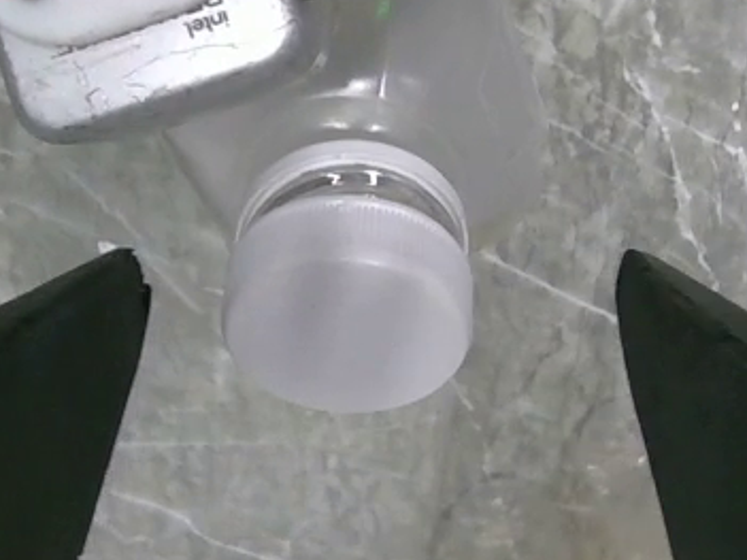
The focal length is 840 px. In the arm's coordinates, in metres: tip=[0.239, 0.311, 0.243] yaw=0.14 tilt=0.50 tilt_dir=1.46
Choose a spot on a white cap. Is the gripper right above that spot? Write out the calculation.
White cap: pixel (352, 288)
Where the gripper would land: (377, 271)
Error right in the picture ≈ -0.006 m
Error up in the picture ≈ 0.011 m, after correcting for the viewing angle (in raw pixels, the point is below the landing spot)
Picture right, in the arm's axes = (cos(yaw), sin(yaw)) = (cos(0.14), sin(0.14)) = (0.990, 0.140)
Picture up, in the arm's axes = (-sin(yaw), cos(yaw)) = (-0.140, 0.990)
Move = error right × picture right + error up × picture up = -0.006 × (0.990, 0.140) + 0.011 × (-0.140, 0.990) = (-0.007, 0.010) m
New position = tip + move = (0.239, 0.311) + (-0.007, 0.010) = (0.232, 0.321) m
Length of the move = √((-0.007)² + 0.010²) = 0.012 m
Lined up (within 0.02 m)? 0.012 < 0.02, so yes
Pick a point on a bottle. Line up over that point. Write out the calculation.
Bottle: pixel (356, 182)
Where the gripper would land: (377, 271)
Error right in the picture ≈ -0.004 m
Error up in the picture ≈ 0.024 m
Picture right, in the arm's axes = (cos(yaw), sin(yaw)) = (cos(0.14), sin(0.14)) = (0.990, 0.140)
Picture up, in the arm's axes = (-sin(yaw), cos(yaw)) = (-0.140, 0.990)
Move = error right × picture right + error up × picture up = -0.004 × (0.990, 0.140) + 0.024 × (-0.140, 0.990) = (-0.007, 0.023) m
New position = tip + move = (0.239, 0.311) + (-0.007, 0.023) = (0.232, 0.334) m
Length of the move = √((-0.007)² + 0.023²) = 0.024 m
Lined up before moving (within 0.02 m)? 0.024 ≥ 0.02, so no
